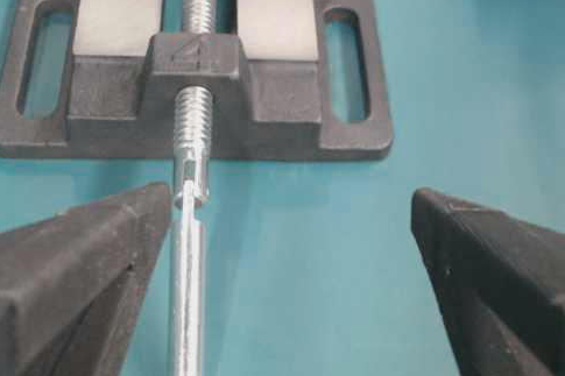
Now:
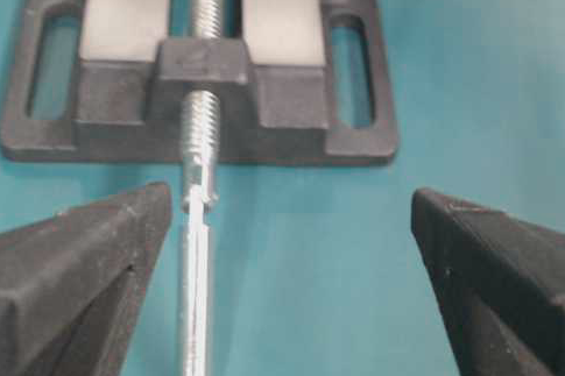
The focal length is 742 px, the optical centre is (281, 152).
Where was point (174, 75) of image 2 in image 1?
[166, 70]
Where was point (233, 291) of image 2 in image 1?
[227, 287]
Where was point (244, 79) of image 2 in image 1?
[237, 74]
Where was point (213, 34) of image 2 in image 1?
[206, 29]
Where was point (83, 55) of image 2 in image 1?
[76, 51]
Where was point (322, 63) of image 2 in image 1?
[315, 57]
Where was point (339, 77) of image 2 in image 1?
[334, 72]
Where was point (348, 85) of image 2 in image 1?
[343, 80]
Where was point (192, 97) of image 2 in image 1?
[185, 92]
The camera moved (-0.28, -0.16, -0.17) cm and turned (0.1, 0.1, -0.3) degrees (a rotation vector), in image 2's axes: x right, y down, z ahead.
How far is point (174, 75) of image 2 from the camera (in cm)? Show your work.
In image 1: (166, 70)
Lens distortion: small
With the camera's turn undone = (166, 70) rotated by (-0.1, -0.1, 0.3) degrees = (165, 71)
Disparity in x = 165 − 174 = -9 px, too small to triangulate
Estimated depth ≈ 26.7 cm
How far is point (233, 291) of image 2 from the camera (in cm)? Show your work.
In image 1: (227, 287)
Lens distortion: small
With the camera's turn undone = (227, 287) rotated by (-0.1, -0.1, 0.3) degrees = (225, 288)
Disparity in x = 225 − 233 = -8 px, too small to triangulate
Estimated depth ≈ 27.5 cm
